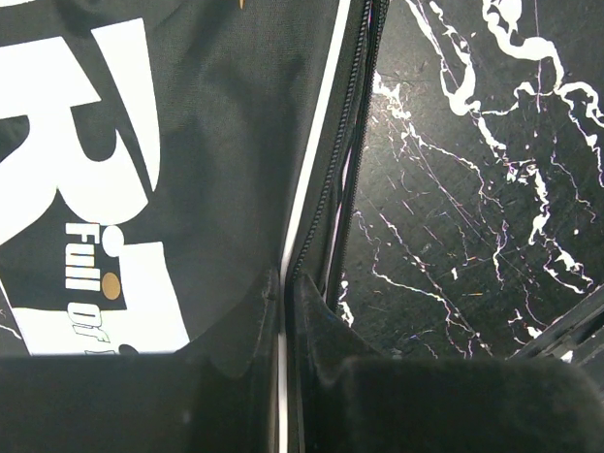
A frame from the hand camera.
front-most of the surface at (556, 135), the surface at (114, 179): the surface at (114, 179)
distance camera to the surface at (434, 35): 22.0 cm
the surface at (448, 227) depth value: 26.0 cm
measured distance the surface at (556, 135) to the surface at (49, 278): 30.2 cm
the surface at (375, 187) ↔ the surface at (448, 227) distance: 5.6 cm
the surface at (375, 187) distance from lens: 24.2 cm
